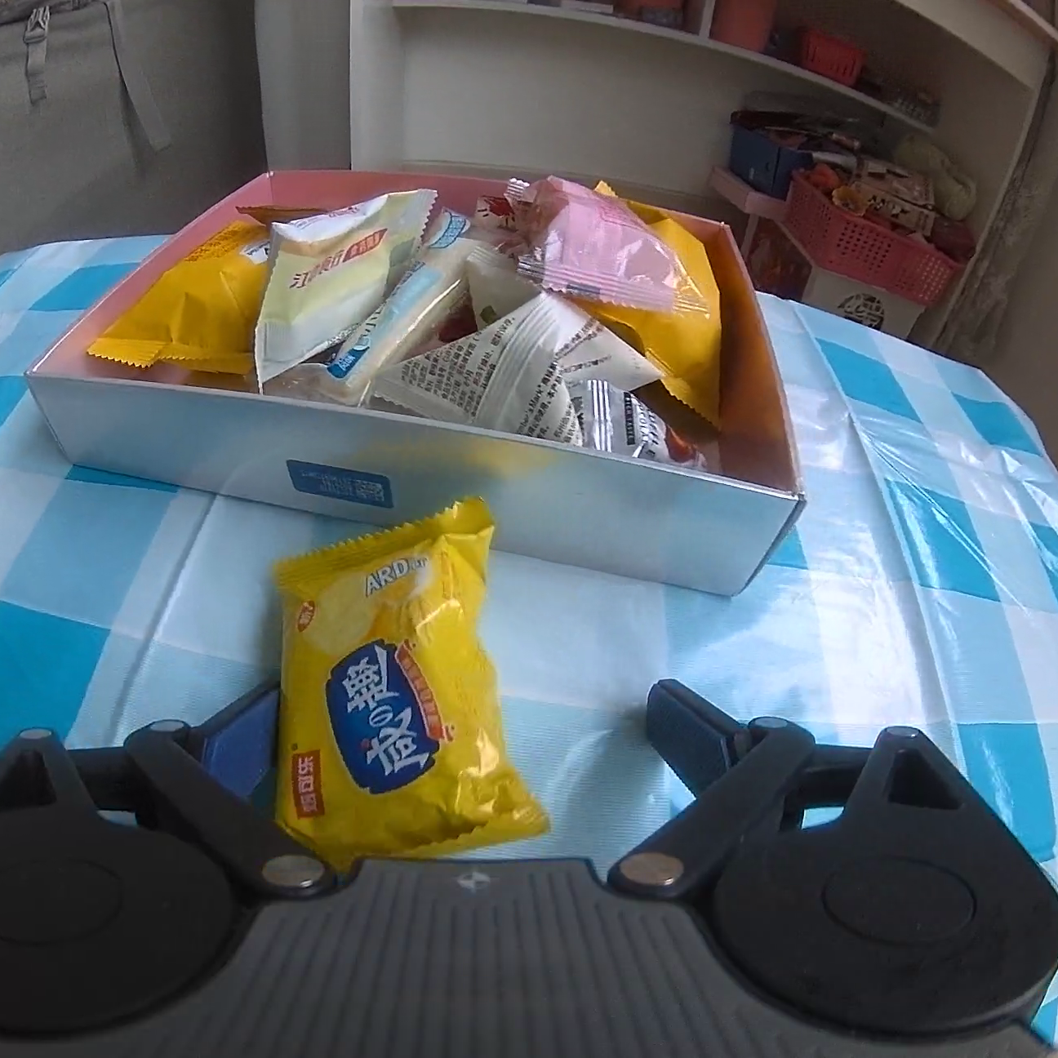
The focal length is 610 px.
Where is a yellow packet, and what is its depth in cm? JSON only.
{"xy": [392, 757], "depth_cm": 10.5}
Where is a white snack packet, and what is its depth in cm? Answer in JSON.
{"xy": [333, 264], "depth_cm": 18.4}
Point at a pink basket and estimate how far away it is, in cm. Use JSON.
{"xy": [841, 242], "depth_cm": 70.6}
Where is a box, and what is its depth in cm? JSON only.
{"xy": [677, 525], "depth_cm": 15.8}
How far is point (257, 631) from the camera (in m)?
0.167
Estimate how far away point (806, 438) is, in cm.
23.0
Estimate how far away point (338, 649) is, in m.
0.120
